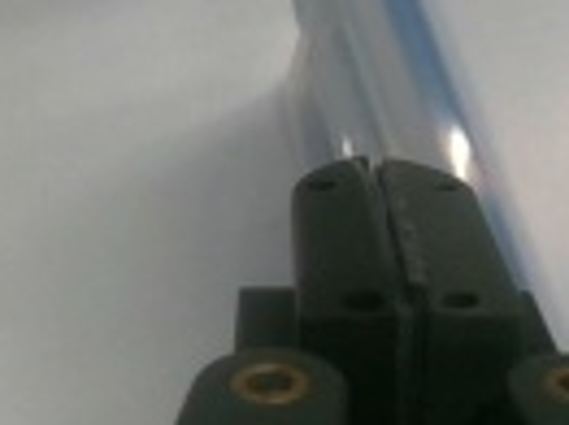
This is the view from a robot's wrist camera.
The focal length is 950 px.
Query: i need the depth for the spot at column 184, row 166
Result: About 0.170 meters.
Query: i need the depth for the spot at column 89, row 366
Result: About 0.156 meters.
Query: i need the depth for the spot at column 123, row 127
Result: About 0.170 meters.
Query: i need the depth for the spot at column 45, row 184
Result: About 0.164 meters.
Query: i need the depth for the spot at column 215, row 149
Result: About 0.172 meters.
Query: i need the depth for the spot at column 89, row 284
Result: About 0.160 meters.
